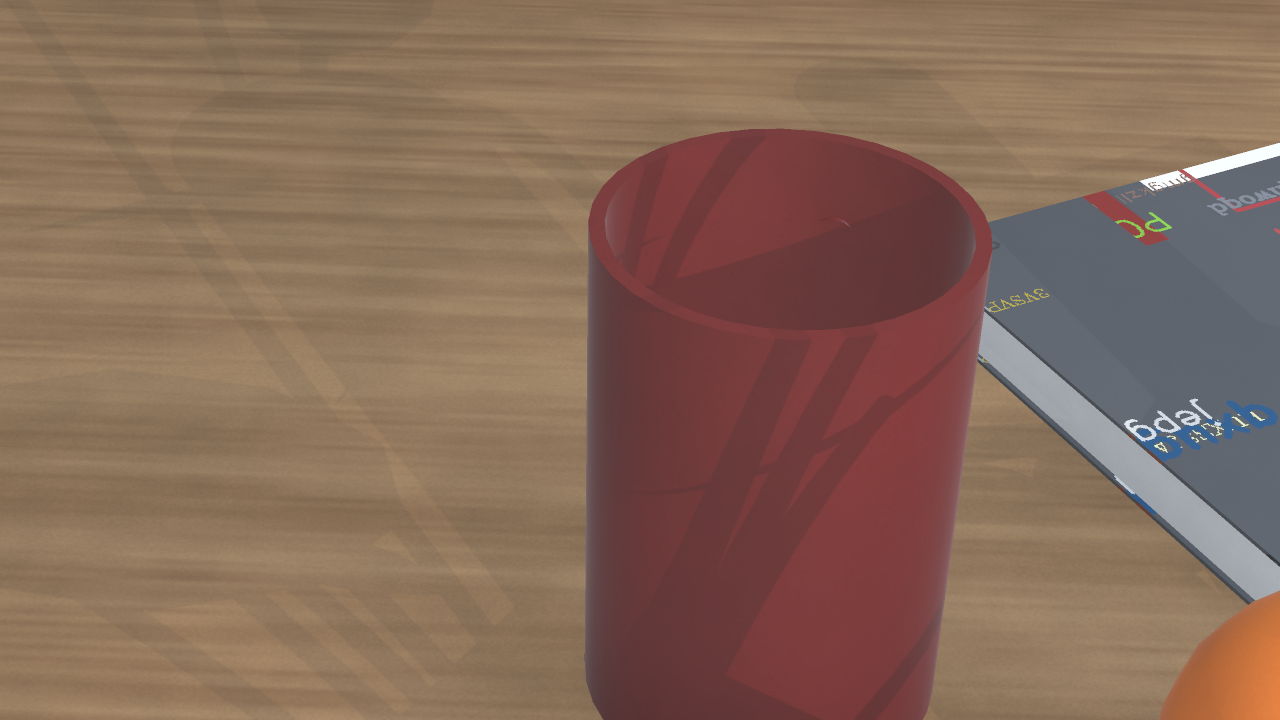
Looking at this photo, what's the depth of the mug @ x=772, y=439?
approximately 36.9 centimeters
Along the viewing direction, how far away is the spot at pixel x=1082, y=294?
approximately 53.9 centimeters
Estimate depth: the spot at pixel x=1227, y=184.
approximately 58.6 centimeters
